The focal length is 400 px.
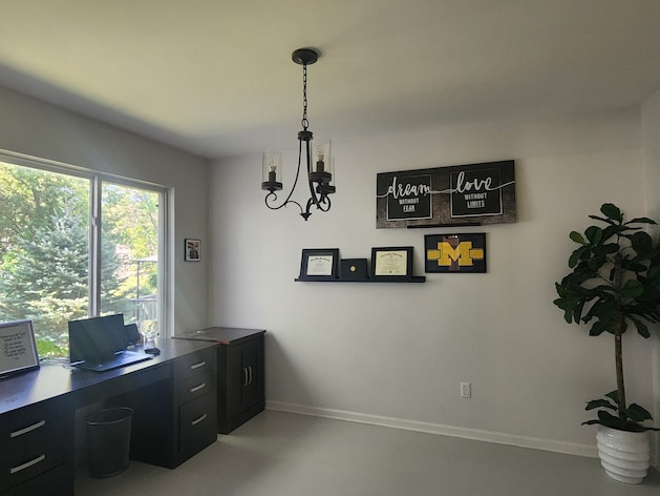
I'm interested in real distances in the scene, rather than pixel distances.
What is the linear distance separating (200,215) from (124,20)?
2.43 metres

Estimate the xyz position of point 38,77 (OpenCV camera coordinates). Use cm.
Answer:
(-167, -97, 227)

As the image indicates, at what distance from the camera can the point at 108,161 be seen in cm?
306

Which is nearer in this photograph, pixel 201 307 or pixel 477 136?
pixel 477 136

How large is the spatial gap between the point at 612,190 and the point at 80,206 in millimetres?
3847

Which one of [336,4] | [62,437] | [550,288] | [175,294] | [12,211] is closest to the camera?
[336,4]

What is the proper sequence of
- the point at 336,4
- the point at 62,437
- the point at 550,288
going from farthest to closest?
the point at 550,288, the point at 62,437, the point at 336,4

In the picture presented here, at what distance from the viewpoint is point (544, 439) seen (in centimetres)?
295

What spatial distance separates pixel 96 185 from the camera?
303 centimetres

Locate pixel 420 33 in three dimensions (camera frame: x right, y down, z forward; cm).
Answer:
(43, -101, 189)

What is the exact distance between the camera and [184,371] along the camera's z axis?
9.33ft

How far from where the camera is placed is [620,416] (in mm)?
2544

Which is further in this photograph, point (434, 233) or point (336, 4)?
point (434, 233)

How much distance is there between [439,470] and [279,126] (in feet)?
9.00

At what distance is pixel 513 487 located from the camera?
2.46 meters

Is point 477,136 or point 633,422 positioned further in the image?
point 477,136

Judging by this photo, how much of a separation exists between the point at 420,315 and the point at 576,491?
147 centimetres

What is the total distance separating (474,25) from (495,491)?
258cm

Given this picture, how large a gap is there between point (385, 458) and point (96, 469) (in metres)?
1.93

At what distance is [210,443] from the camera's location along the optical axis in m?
3.04

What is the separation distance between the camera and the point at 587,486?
2.46 meters

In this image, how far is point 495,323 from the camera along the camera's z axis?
10.1 feet

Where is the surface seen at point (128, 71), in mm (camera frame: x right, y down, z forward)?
(-1129, -984, 2229)
